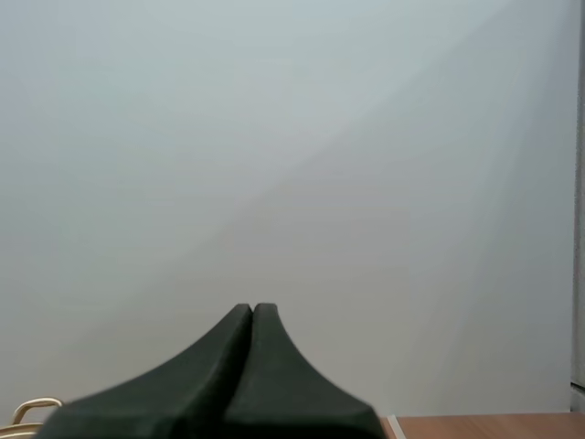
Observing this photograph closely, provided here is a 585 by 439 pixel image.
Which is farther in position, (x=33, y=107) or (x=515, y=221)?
(x=515, y=221)

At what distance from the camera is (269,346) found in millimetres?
83

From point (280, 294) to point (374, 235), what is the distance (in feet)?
0.490

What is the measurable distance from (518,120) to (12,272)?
0.707 meters

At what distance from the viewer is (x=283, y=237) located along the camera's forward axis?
472 mm

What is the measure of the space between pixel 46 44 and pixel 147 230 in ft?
0.865

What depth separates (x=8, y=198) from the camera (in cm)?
45.3

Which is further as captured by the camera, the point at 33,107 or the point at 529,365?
the point at 529,365

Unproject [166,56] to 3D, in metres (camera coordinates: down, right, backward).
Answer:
(-0.214, -0.164, -0.449)

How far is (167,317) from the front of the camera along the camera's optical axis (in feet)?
1.553

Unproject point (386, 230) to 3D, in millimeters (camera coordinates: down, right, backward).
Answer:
(9, 123, -478)

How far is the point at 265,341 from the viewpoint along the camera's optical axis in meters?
0.086

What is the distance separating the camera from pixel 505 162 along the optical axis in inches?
18.95

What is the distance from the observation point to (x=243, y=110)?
459 millimetres

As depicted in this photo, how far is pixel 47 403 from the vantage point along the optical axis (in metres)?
0.372

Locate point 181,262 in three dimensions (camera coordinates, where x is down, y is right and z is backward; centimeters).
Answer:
(5.2, -15.0, -46.9)

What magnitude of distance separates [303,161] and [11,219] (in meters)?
0.386

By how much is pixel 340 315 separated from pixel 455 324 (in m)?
0.163

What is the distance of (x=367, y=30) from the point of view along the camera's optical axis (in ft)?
1.511

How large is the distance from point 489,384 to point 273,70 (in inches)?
20.66
